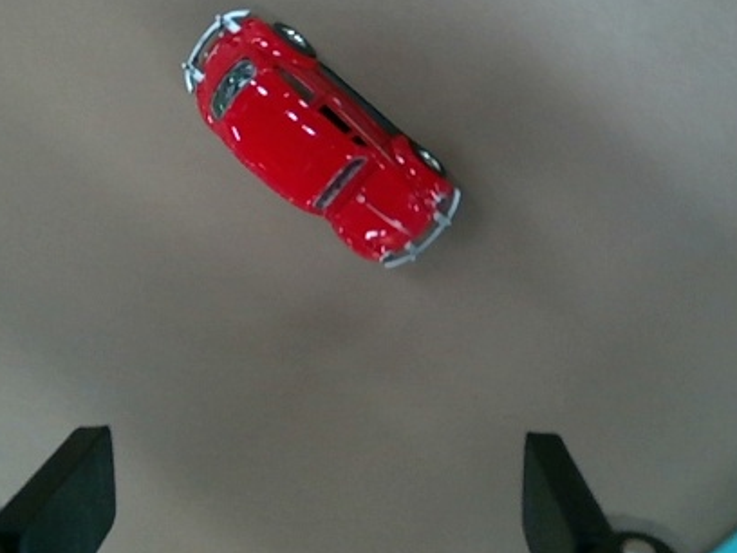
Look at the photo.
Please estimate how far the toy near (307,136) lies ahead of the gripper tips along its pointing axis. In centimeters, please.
8.7 centimetres.
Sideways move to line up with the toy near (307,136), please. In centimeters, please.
Left: 1.0 centimetres.
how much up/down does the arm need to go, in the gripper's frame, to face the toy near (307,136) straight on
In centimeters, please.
Up: 7.0 centimetres.
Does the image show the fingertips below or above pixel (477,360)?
Below.
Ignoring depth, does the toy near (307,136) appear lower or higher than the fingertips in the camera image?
Higher.
